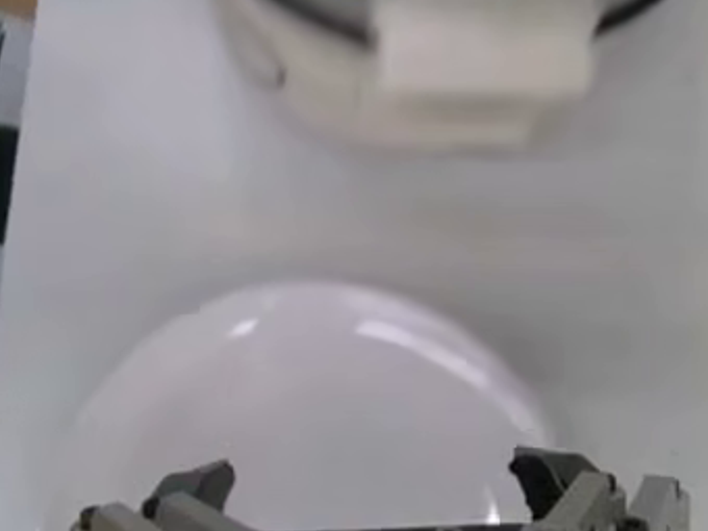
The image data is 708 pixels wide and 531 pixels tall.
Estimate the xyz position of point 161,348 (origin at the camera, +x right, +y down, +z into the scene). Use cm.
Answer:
(-11.4, 4.9, 40.1)

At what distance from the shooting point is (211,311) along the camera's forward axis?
1.334 ft

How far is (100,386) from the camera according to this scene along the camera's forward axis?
1.289ft

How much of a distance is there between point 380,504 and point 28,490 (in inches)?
8.36

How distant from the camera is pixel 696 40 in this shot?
1.622 ft

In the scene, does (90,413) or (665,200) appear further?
(665,200)

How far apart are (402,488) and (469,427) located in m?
0.055

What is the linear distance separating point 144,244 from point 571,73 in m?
0.281

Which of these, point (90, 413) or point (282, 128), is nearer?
point (90, 413)

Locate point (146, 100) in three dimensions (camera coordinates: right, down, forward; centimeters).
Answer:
(-13.8, -10.8, 45.8)

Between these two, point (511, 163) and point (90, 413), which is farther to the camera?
point (511, 163)

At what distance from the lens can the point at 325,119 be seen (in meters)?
0.439

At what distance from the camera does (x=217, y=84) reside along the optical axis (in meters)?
0.465

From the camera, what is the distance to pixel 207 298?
0.433 m

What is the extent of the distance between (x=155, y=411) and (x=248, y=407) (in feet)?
0.182

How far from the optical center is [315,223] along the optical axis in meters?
0.449

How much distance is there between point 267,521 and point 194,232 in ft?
0.611

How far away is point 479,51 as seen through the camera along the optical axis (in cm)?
26.6

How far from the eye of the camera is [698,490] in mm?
429

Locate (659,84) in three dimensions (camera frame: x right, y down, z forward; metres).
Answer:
(0.211, -0.125, 0.486)

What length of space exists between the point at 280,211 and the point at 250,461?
0.159 metres
